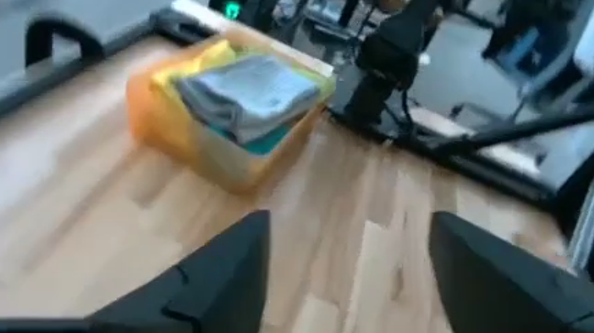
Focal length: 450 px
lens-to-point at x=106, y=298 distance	37.6 cm
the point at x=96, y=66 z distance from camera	61.6 cm
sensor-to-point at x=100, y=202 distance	44.8 cm
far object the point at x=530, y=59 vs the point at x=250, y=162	the point at x=530, y=59
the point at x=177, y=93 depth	50.5 cm
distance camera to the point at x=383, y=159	68.6 cm
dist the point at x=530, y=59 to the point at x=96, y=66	237.6 cm
